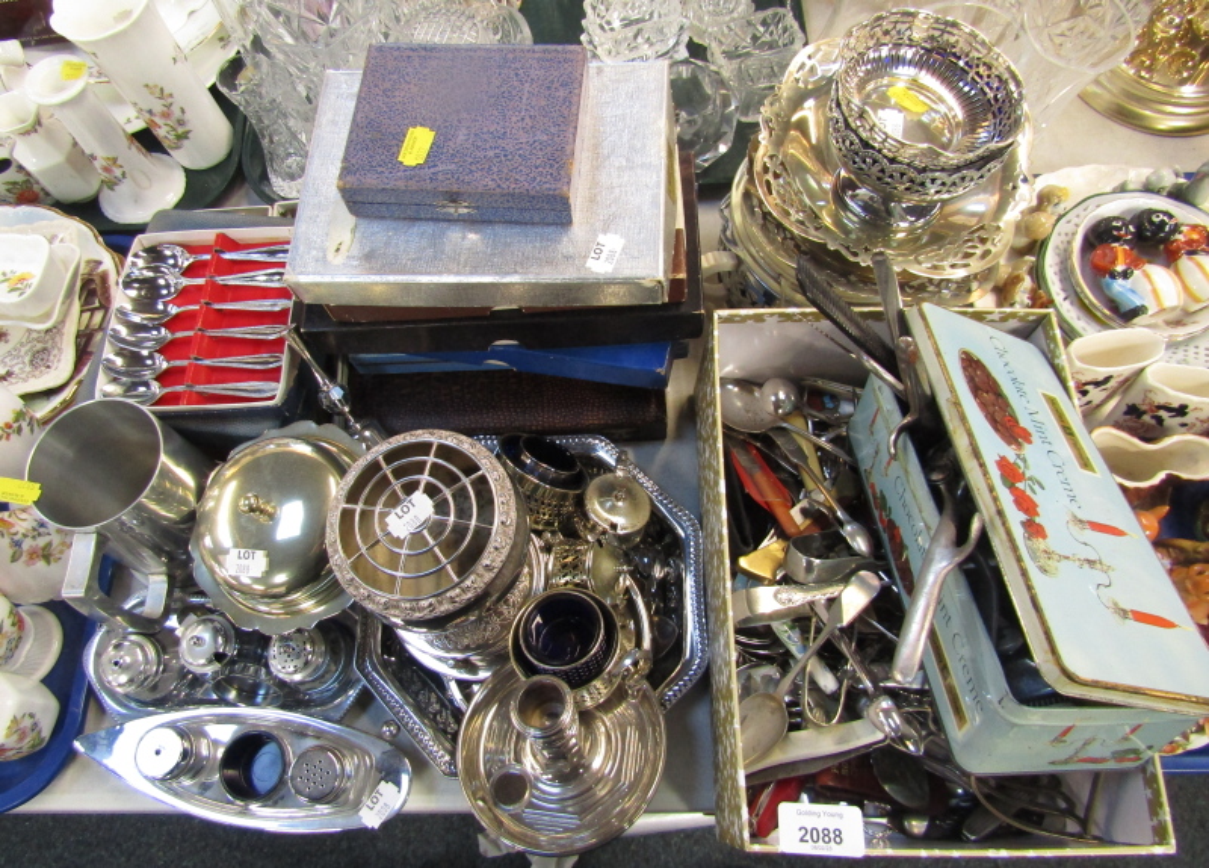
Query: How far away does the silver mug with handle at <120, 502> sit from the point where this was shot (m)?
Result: 0.554 meters, roughly.
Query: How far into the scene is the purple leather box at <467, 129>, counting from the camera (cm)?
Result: It's 48.8 centimeters away.
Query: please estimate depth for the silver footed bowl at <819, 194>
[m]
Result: Roughly 0.537 meters.
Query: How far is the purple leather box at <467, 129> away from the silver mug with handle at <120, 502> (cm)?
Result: About 32.8 centimeters.
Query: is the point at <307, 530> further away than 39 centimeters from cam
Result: yes
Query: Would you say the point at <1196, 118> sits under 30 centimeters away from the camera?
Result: no
